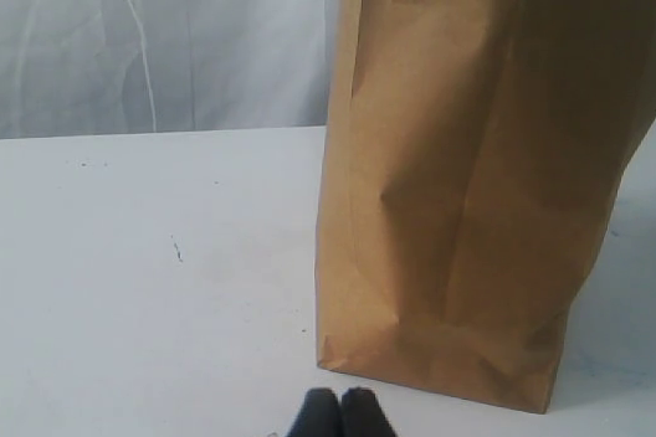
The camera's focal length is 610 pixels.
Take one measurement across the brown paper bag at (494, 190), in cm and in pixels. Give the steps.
Physical size ≈ 14.3 cm
Endpoints: (323, 170), (611, 205)
Size in pixels = sqrt((611 - 323)^2 + (205 - 170)^2) = 290 px
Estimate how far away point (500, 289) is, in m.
0.315
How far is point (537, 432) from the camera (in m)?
0.347
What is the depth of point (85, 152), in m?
0.662
